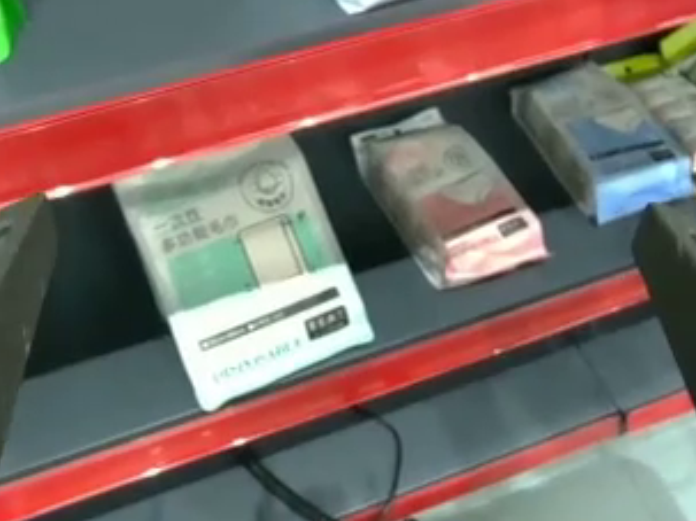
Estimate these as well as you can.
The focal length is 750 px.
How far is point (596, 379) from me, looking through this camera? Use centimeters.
Maybe 120.0 centimeters.

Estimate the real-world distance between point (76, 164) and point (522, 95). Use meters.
Around 0.677 meters.

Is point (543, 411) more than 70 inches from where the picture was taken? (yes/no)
No.

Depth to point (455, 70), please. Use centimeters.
Depth: 41.7 centimeters.

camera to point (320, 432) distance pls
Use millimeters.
Its depth is about 1106 millimeters.

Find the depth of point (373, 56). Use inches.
The camera is 15.5 inches from point (373, 56).

